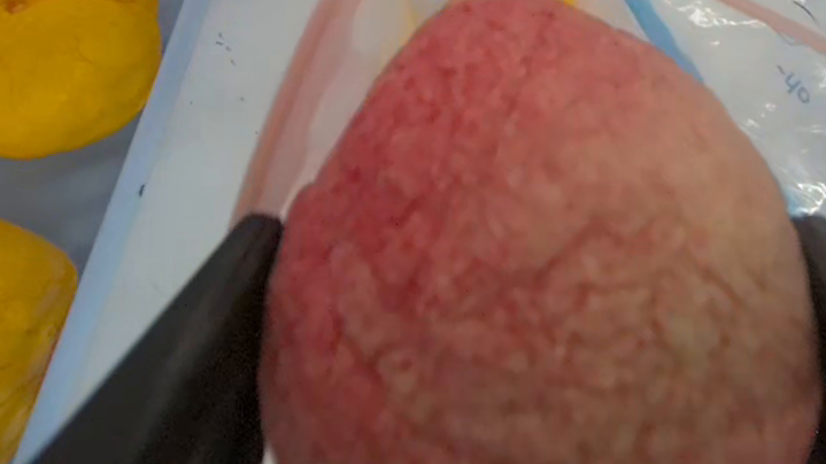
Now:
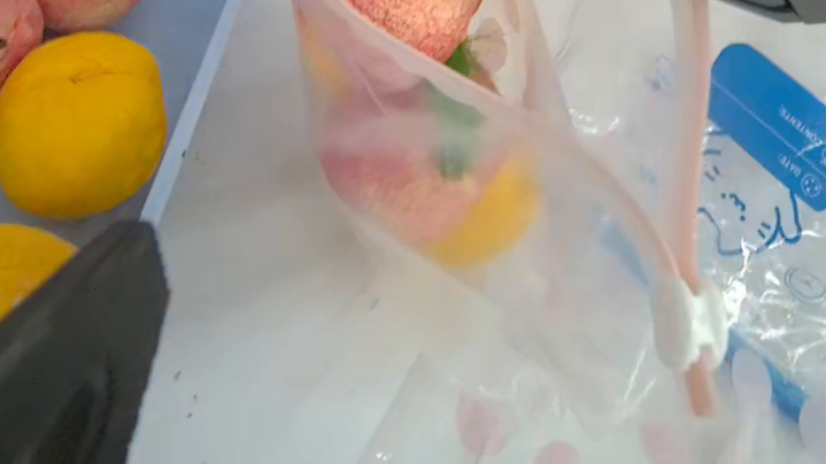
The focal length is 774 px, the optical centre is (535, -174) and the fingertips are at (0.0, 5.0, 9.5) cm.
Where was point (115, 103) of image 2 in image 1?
[67, 44]
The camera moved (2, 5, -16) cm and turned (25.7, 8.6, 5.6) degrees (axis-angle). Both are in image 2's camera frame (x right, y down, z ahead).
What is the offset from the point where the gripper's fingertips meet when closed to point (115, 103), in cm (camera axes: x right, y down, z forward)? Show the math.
Match in image 1: (67, 44)
Lens distortion: small
Corrected for the turn = (67, 44) rotated by (-25.7, -8.6, -5.6) degrees = (-252, 666)
Parallax in y = 666 - 103 = 563 px
Pixels from centre = 666 - (-174) = 840 px
Depth = (focal length * move down - pixels from centre * move ahead) / parallax = (774 * 5 - 840 * (-16)) / 563 = (3870 - (-13440)) / 563 = 17310 / 563 = 30.7 cm
Right of the camera ≈ -16.7 cm
Down from the camera ≈ 10.3 cm
Offset = (right, down, depth) - fingertips = (-16.7, 10.3, 30.7) - (0.0, 5.0, 9.5) = (-16.7, 5.3, 21.2) cm
Between the fingers? no
